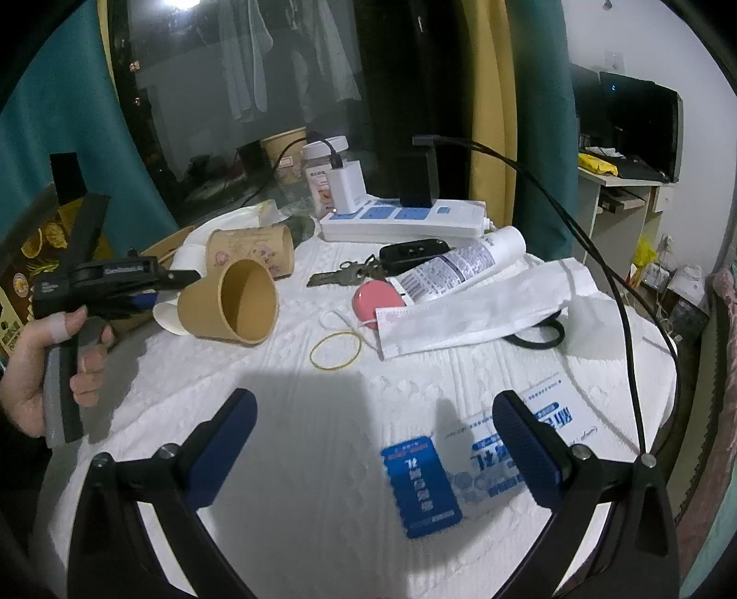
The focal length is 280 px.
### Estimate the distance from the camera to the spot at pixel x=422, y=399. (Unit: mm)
Relative to the camera, the spot at pixel x=422, y=399 sits at a depth of 163 mm.

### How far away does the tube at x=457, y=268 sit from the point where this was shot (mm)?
The tube at x=457, y=268 has a depth from the camera of 221 mm.

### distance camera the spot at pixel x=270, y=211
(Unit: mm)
The camera sees the spot at pixel x=270, y=211 at a depth of 373 mm.

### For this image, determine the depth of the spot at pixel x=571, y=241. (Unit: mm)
The depth of the spot at pixel x=571, y=241 is 614 mm.

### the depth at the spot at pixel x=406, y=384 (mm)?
The spot at pixel x=406, y=384 has a depth from the camera of 173 mm.

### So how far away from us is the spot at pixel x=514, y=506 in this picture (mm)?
The depth of the spot at pixel x=514, y=506 is 102 mm.

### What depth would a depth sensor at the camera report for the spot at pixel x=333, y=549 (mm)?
From the look of it, the spot at pixel x=333, y=549 is 102 mm from the camera.

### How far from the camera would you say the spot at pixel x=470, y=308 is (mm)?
The camera sees the spot at pixel x=470, y=308 at a depth of 192 mm.

